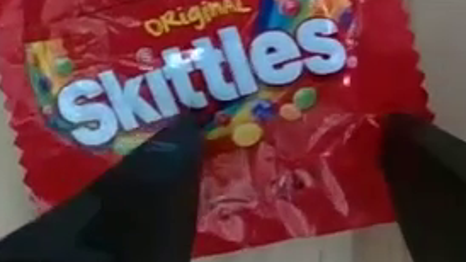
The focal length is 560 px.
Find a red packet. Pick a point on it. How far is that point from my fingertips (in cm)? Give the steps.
Where the fingertips would meet: at (310, 145), depth: about 10.9 cm
Red packet: at (237, 21), depth: about 9.4 cm
Ahead = object depth - fingertip depth = 9.4 - 10.9 = -1.5 cm
Right of the fingertips: about -1.4 cm
Down from the fingertips: about -2.3 cm
Straight-line distance = sqrt(ahead^2 + right^2 + down^2) = sqrt((-1.5)^2 + (-1.4)^2 + (-2.3)^2) = 3.1 cm
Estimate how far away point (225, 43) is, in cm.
9.4
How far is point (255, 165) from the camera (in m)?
0.097
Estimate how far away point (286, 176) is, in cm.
9.8
